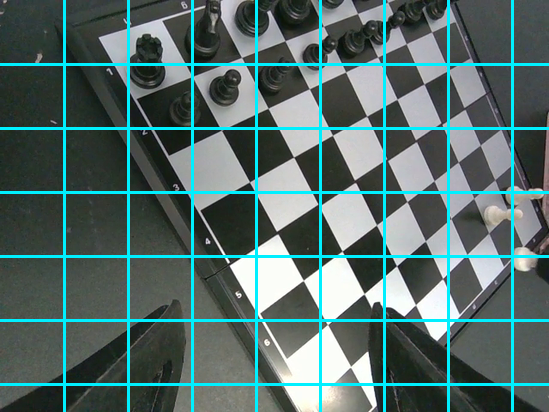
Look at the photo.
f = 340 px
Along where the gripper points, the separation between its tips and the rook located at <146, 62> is 87 millimetres.
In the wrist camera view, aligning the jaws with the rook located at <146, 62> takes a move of 59 millimetres to the left and 66 millimetres up.
